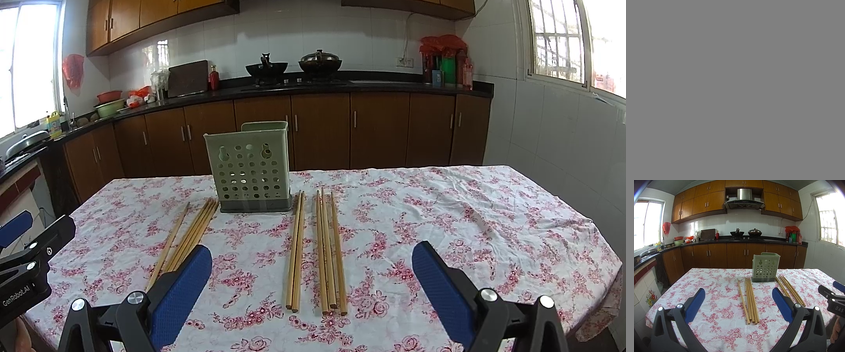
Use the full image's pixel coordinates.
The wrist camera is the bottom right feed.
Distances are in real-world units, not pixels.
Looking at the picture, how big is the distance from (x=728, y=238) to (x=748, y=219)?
723 millimetres

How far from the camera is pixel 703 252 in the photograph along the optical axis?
157.8 cm

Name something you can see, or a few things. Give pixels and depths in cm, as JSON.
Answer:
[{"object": "green holder", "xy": [766, 268], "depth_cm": 38.4}, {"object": "table", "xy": [713, 332], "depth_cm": 15.9}]

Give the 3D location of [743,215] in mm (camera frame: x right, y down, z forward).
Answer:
(99, -1314, 1802)

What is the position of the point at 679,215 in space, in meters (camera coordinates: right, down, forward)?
(-1.610, -1.362, 1.398)

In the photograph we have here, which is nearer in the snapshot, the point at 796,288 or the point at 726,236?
the point at 796,288

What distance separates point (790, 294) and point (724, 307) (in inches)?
11.36

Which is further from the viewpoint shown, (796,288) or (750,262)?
(750,262)

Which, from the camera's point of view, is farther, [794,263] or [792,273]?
[794,263]

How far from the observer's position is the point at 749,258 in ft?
5.28

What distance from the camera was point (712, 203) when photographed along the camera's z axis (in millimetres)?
1360

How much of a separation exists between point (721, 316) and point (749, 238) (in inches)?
63.81

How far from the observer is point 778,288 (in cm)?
35.3

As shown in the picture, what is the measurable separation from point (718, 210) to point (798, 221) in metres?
2.18

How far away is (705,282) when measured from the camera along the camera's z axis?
1.299 feet

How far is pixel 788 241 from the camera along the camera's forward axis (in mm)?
1787

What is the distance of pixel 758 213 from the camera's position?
5.794 feet

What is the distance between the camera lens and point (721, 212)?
169.6 centimetres
